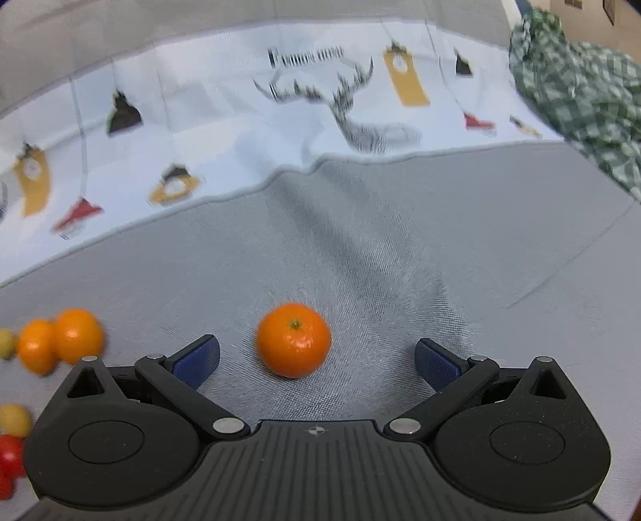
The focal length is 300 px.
- 3 inches: is the lone orange wider than that?
= no
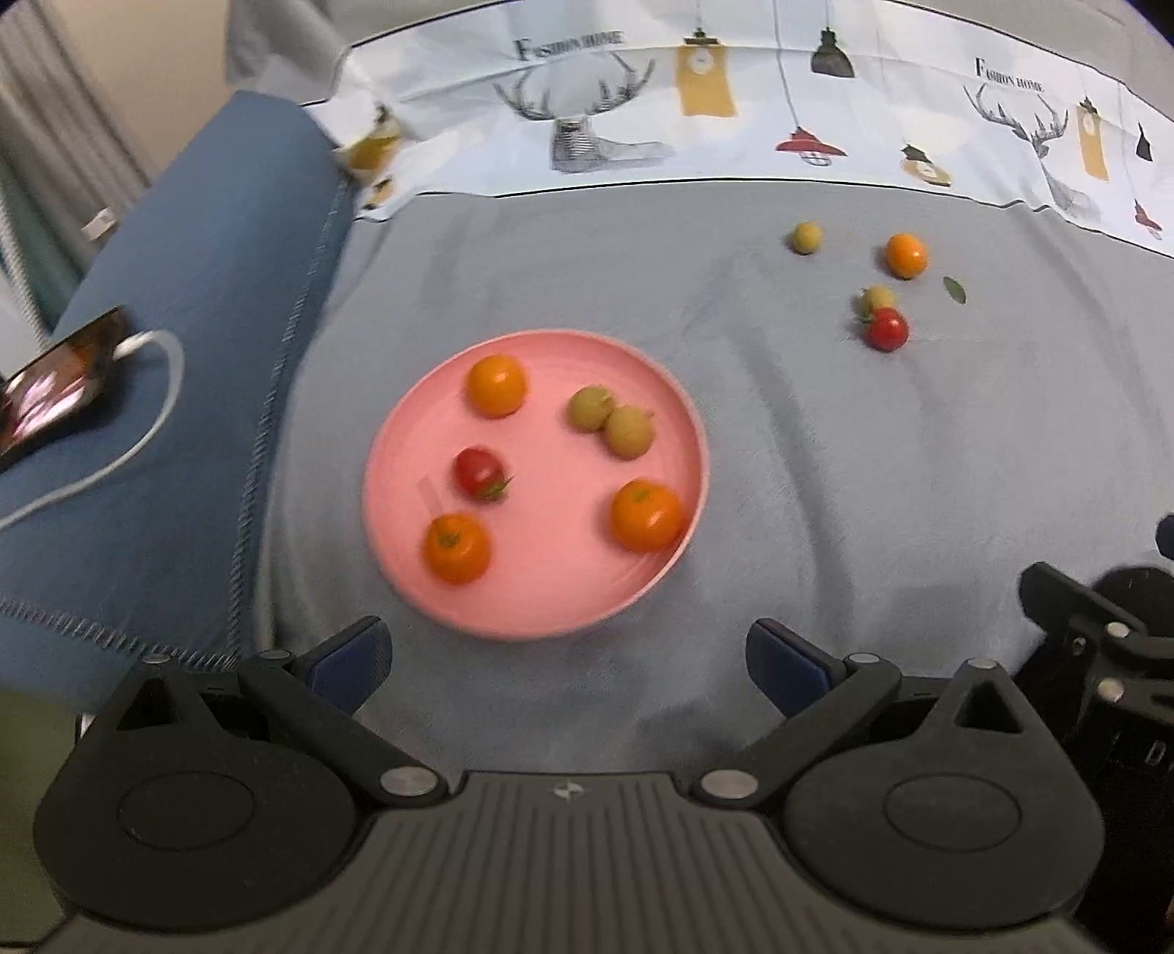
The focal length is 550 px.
- 3 inches: is the red tomato wider than that?
= no
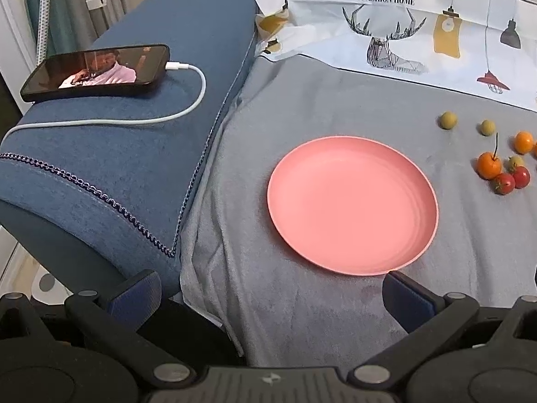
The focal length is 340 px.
- 10 inches: is the empty pink plate wider than that?
= no
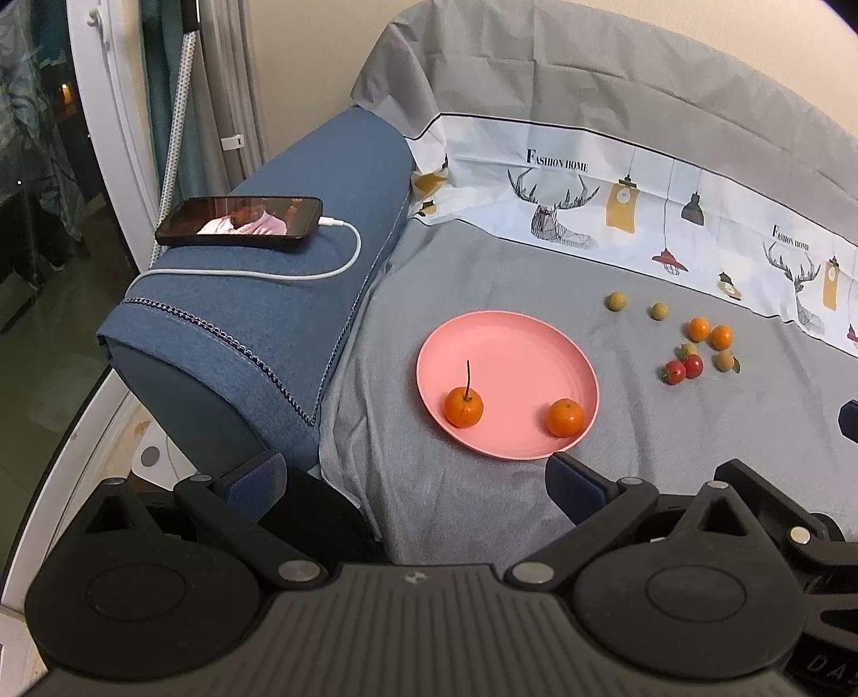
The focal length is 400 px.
- 5 inches: is the pink plate wider than that?
= yes
